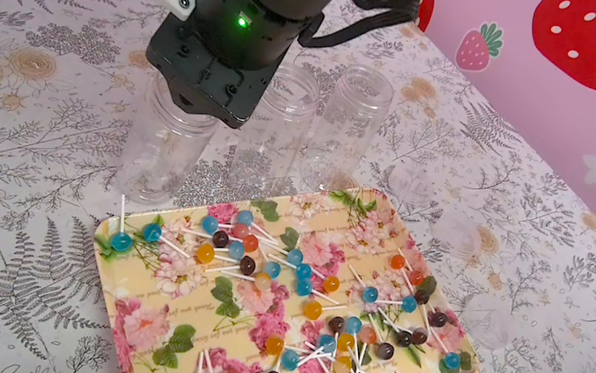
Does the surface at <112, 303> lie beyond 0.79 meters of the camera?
No.

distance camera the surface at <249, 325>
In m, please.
Around 0.364 meters.

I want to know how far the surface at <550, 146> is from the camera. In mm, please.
The surface at <550, 146> sits about 740 millimeters away.

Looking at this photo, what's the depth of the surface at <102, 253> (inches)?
Around 14.4 inches.

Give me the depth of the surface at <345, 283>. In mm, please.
Somewhere near 419 millimeters.

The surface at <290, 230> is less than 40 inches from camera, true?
Yes.

